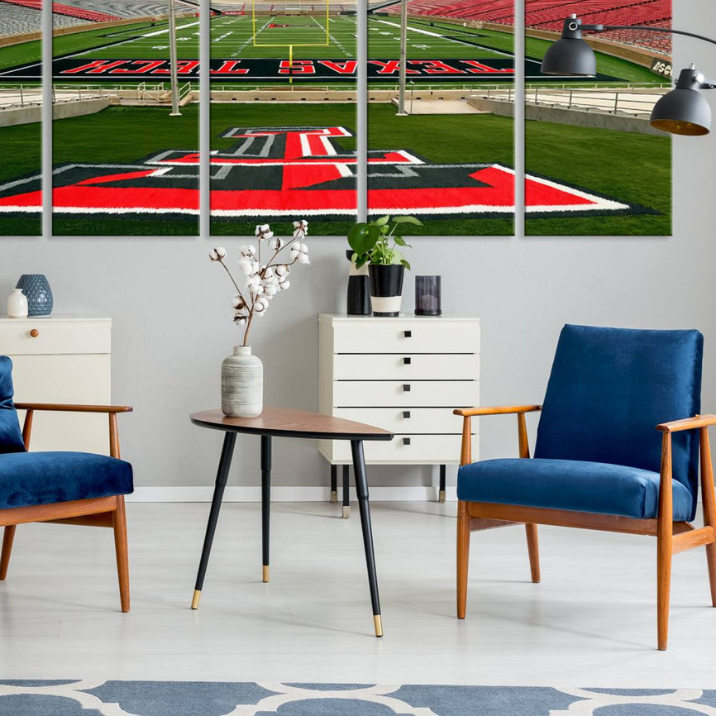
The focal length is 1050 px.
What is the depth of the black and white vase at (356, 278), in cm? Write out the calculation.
Edge pixels: (352, 250), (353, 316)
True size: about 31.7 cm
Size in the image = sqrt((353 - 352)^2 + (316 - 250)^2) = 66 px
Distance from the camera = focal length * true size / size in the image = 1050 * 31.7 / 66 = 504.3 cm
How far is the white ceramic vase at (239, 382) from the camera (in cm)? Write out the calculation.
Edge pixels: (241, 345), (241, 418)
True size: about 24.4 cm
Size in the image = 418 - 345 = 73 px
Distance from the camera = focal length * true size / size in the image = 1050 * 24.4 / 73 = 351.0 cm
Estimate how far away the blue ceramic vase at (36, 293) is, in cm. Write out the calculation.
Edge pixels: (34, 274), (34, 317)
True size: about 20.5 cm
Size in the image = 317 - 274 = 43 px
Distance from the camera = focal length * true size / size in the image = 1050 * 20.5 / 43 = 500.6 cm
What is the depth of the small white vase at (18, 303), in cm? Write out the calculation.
Edge pixels: (16, 287), (16, 318)
True size: about 14.5 cm
Size in the image = 318 - 287 = 31 px
Distance from the camera = focal length * true size / size in the image = 1050 * 14.5 / 31 = 491.1 cm
